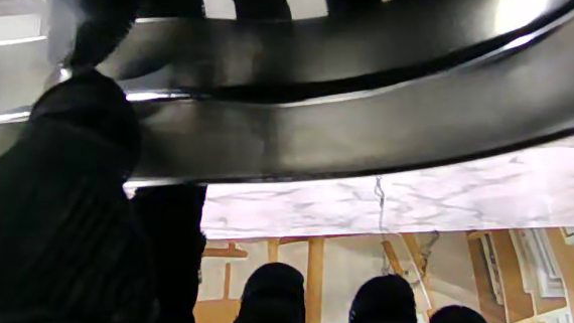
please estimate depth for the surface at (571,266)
722 millimetres
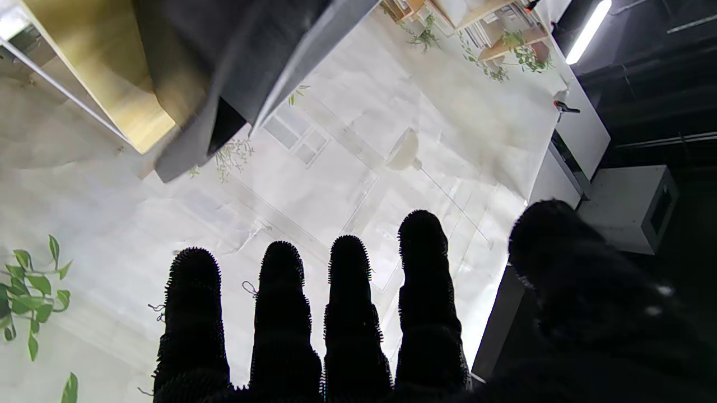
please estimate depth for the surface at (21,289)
463 millimetres
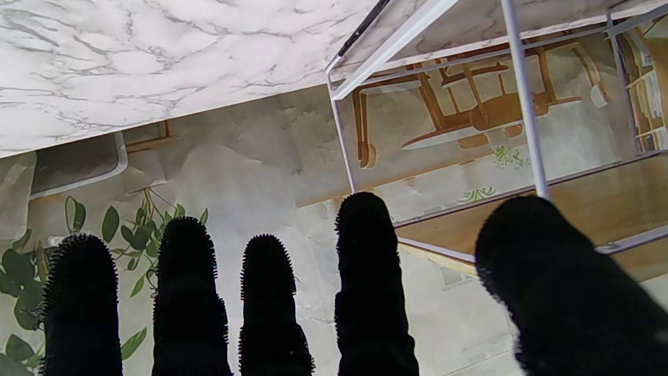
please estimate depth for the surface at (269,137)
687 millimetres
